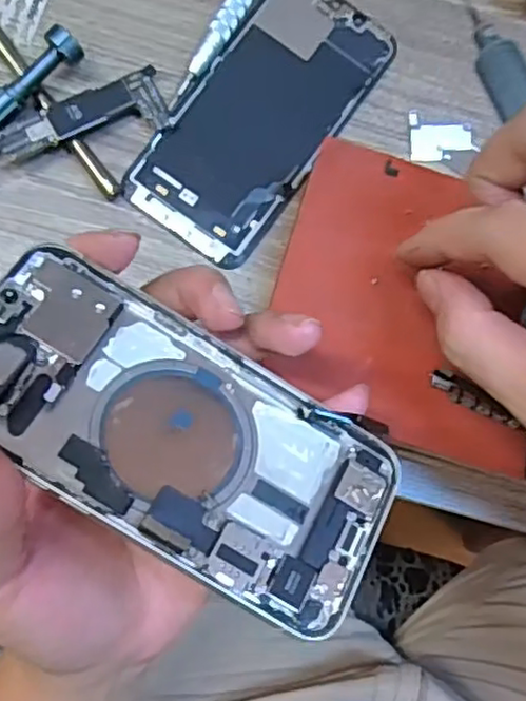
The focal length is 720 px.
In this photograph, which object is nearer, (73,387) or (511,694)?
(73,387)

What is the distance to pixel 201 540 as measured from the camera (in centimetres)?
21.9

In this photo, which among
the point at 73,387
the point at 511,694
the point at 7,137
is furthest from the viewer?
the point at 511,694

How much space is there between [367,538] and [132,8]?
27.0 centimetres

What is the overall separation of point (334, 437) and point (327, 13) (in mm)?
221

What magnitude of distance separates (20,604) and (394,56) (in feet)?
0.965

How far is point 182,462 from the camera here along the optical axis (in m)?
0.227

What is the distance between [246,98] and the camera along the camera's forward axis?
34.5 centimetres

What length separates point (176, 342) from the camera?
0.803ft

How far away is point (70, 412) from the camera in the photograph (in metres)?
0.225

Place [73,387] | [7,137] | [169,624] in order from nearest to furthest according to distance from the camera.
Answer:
1. [73,387]
2. [169,624]
3. [7,137]

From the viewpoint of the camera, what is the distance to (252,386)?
0.804 feet

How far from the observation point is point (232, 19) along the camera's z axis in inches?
13.41

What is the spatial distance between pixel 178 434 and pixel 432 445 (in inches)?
4.46

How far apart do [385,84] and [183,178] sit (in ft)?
0.358

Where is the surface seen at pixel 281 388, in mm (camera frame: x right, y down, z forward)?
(7, 13, 245)

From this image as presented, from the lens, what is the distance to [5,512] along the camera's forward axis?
0.201 m

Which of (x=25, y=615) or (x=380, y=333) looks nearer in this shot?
(x=25, y=615)

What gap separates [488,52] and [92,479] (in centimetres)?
19.8

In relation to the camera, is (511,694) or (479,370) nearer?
(479,370)

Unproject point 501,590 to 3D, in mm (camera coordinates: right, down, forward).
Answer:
(174, 176, 516)

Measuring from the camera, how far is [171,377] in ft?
0.786

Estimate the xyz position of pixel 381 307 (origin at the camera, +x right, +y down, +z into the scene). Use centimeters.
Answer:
(4.9, -1.8, 29.7)
